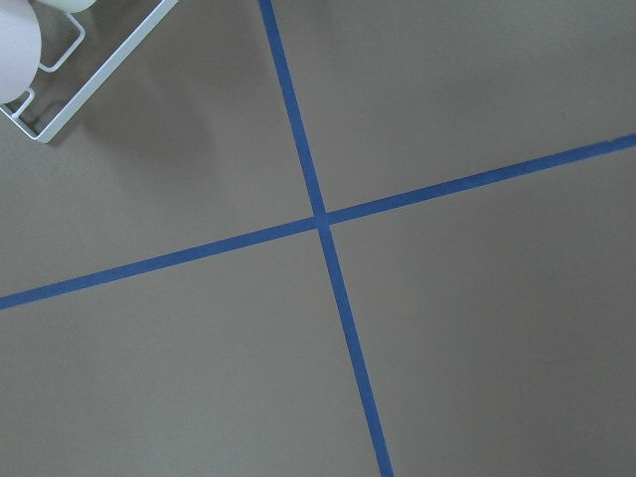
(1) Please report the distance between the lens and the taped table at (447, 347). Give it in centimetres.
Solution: 36.4
